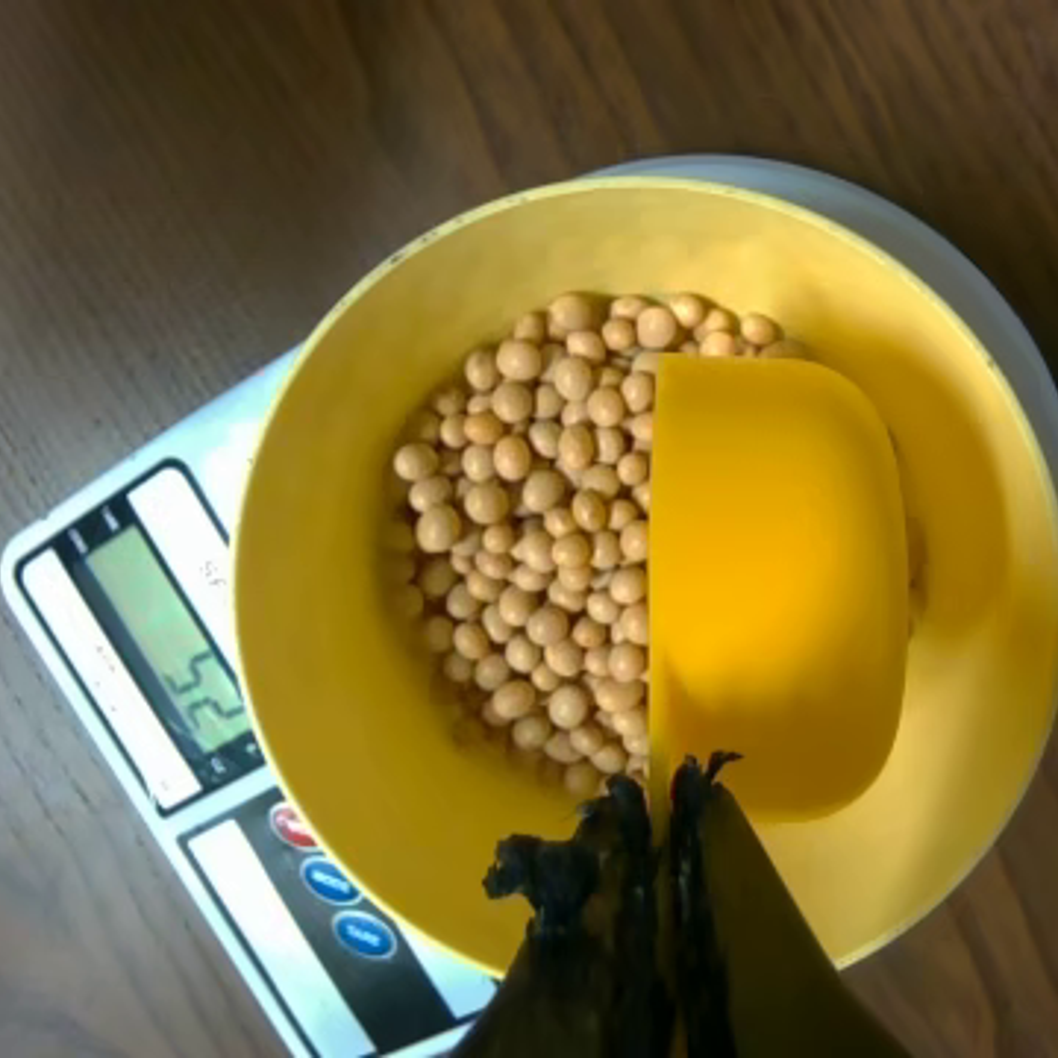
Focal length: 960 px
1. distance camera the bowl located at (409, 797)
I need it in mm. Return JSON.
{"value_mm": 158}
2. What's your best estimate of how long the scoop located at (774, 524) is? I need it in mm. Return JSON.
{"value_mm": 60}
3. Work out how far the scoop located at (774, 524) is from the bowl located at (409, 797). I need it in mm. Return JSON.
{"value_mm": 81}
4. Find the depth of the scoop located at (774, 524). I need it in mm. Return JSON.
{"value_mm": 119}
